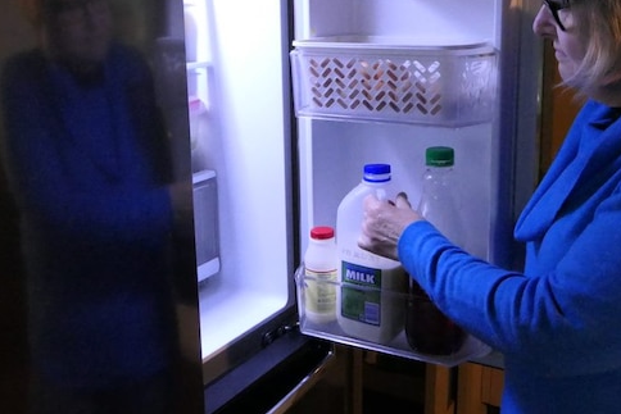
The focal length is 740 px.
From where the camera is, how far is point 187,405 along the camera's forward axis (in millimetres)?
1117

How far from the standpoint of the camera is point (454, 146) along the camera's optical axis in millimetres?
1326

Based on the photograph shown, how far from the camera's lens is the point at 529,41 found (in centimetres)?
115

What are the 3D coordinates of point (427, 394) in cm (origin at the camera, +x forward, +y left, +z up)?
(220, -35, -55)

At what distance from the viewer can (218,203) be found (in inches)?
61.6

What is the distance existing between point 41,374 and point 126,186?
0.24 m

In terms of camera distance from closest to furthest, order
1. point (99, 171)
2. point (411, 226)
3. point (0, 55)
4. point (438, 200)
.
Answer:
point (0, 55), point (99, 171), point (411, 226), point (438, 200)

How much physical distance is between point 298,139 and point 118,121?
0.53 metres

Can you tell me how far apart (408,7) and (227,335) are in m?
0.69

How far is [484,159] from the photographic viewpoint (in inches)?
51.4

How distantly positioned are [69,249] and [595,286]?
612mm

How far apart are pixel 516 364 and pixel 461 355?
23 cm

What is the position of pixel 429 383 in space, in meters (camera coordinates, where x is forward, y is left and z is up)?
(2.19, -0.35, -0.52)

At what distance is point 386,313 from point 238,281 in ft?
1.38

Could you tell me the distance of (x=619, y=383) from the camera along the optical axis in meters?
0.96

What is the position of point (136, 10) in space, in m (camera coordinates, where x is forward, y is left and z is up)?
(0.92, 0.22, 0.25)

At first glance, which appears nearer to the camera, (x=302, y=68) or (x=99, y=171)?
(x=99, y=171)

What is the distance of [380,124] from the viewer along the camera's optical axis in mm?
1411

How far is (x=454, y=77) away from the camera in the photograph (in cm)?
114

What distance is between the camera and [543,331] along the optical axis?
90cm

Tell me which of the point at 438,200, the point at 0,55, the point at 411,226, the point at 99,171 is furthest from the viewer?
the point at 438,200

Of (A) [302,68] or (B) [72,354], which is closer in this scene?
(B) [72,354]
